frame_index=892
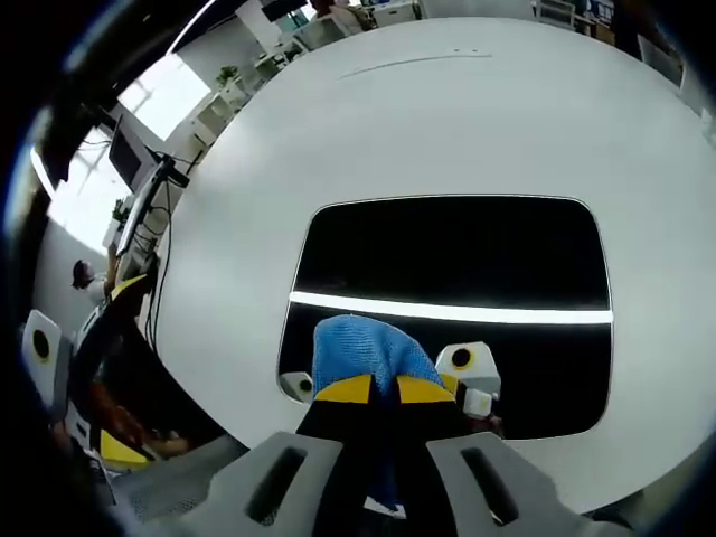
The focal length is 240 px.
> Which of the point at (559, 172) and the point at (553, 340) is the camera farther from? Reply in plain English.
It would be the point at (559, 172).
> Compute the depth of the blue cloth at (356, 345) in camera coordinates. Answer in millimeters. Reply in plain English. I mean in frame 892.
Maybe 111 millimeters.
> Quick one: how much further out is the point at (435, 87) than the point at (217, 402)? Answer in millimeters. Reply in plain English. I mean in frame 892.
Roughly 56 millimeters farther from the camera.
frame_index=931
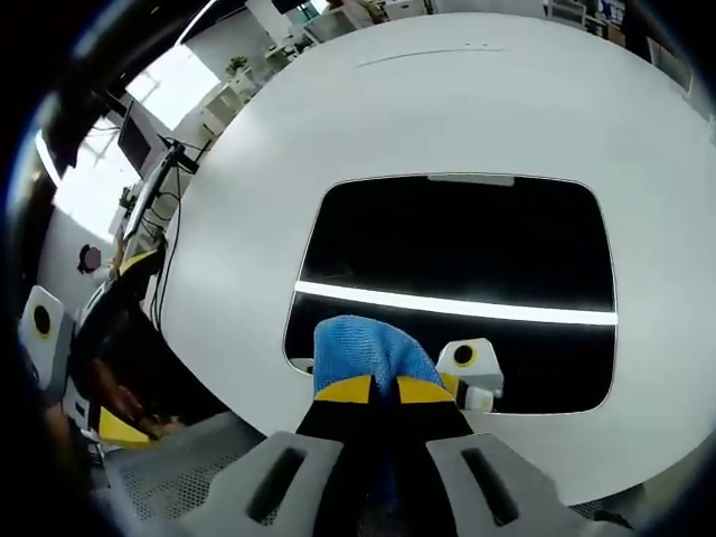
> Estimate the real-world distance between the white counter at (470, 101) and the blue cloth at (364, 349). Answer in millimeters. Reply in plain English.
About 272 millimeters apart.
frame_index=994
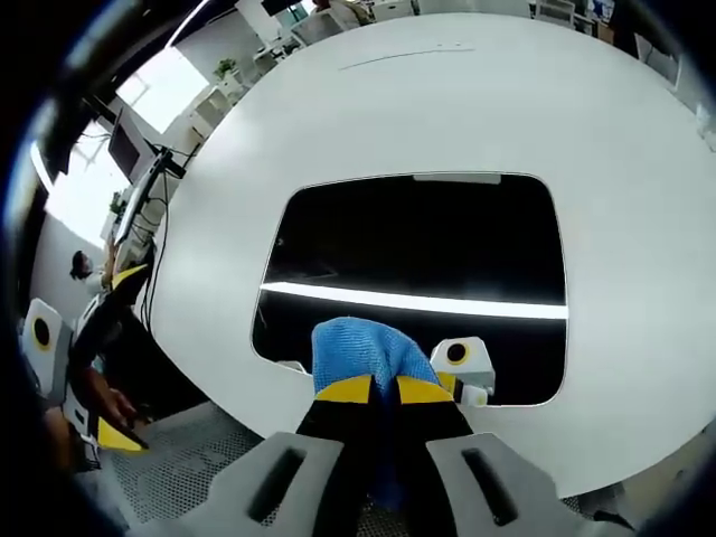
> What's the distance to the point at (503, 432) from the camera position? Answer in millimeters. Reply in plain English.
Looks like 98 millimeters.
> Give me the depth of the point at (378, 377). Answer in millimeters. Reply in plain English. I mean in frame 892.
Looks like 101 millimeters.
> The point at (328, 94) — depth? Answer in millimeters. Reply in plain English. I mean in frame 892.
325 millimeters from the camera.
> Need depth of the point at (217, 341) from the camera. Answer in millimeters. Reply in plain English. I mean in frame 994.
I'd estimate 197 millimeters.
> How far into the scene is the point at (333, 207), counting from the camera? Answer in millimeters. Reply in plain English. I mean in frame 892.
About 198 millimeters from the camera.
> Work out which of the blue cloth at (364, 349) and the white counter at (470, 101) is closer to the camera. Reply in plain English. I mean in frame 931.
The blue cloth, it seems.
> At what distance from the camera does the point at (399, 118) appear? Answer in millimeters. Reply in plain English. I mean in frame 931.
Looks like 221 millimeters.
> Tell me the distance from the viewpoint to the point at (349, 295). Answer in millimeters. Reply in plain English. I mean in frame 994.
Roughly 159 millimeters.
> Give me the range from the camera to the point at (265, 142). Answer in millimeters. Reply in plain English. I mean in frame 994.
It's roughly 304 millimeters from the lens.
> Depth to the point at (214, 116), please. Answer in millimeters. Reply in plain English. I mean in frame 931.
2932 millimeters or so.
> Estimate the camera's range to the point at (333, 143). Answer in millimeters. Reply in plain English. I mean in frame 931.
Maybe 242 millimeters.
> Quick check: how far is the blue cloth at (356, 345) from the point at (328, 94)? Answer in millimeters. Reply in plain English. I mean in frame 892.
It comes to 414 millimeters.
